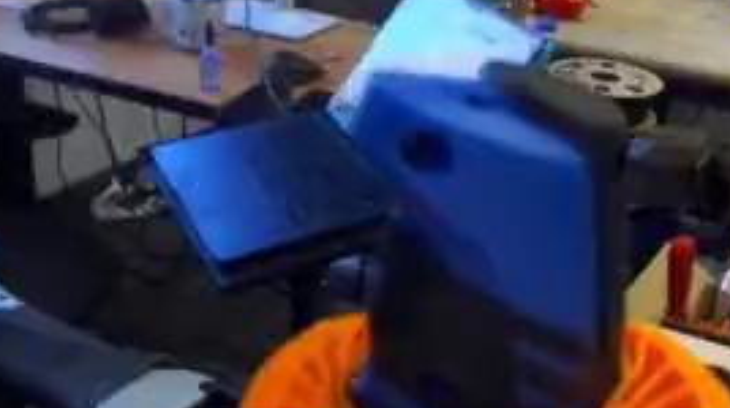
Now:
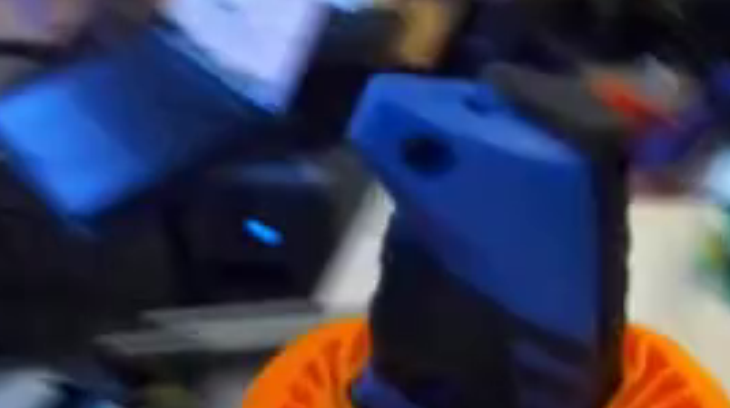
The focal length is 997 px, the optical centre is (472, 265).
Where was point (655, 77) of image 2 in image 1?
out of view
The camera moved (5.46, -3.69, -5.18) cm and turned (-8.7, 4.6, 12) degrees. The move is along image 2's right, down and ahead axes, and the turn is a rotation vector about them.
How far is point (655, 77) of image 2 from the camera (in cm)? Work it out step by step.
Same point in image 1: out of view, so can't triangulate
Estimated depth: about 124.9 cm
